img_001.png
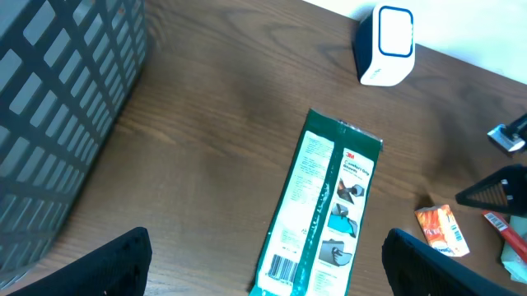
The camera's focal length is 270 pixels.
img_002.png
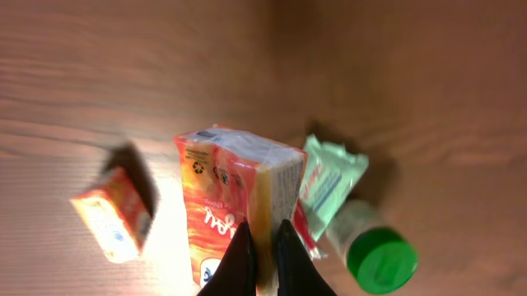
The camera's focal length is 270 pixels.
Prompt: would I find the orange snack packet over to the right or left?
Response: Left.

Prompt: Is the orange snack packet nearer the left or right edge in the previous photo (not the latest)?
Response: Right.

